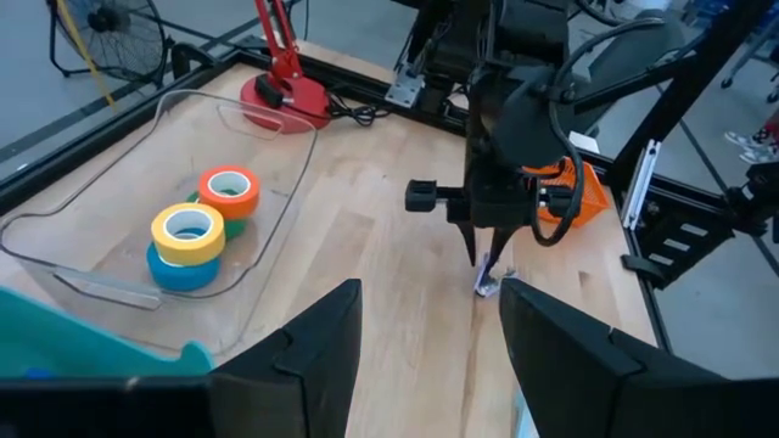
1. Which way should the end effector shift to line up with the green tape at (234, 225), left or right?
Left for the green tape at (234, 225).
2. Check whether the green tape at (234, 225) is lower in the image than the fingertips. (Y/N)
N.
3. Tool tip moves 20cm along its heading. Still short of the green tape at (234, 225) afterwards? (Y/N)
Y.
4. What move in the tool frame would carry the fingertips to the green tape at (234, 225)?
It's 18.4cm to the left, 9.3cm down and 30.4cm forward.
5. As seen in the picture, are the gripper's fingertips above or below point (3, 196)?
The gripper's fingertips appear below point (3, 196) in the picture.
